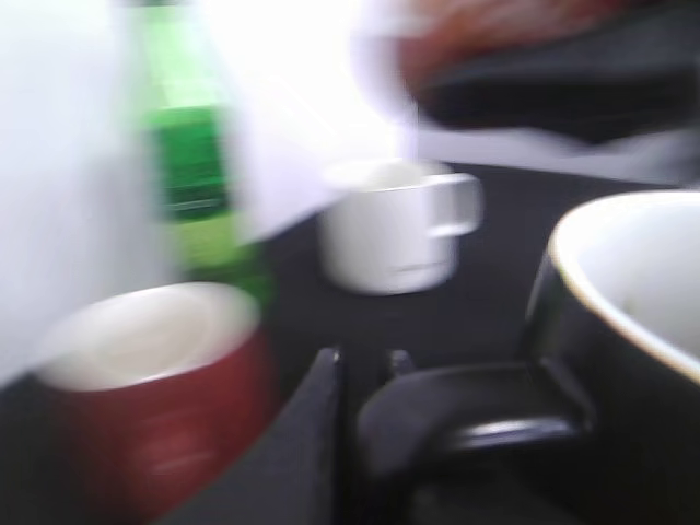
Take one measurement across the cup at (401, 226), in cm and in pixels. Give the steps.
True size ≈ 11.7 cm
Edge pixels: (401, 160), (401, 292)
Apparent size = 292 - 160 = 132 px
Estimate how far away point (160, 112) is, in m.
0.300
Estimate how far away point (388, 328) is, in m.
0.389
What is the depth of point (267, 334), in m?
0.389
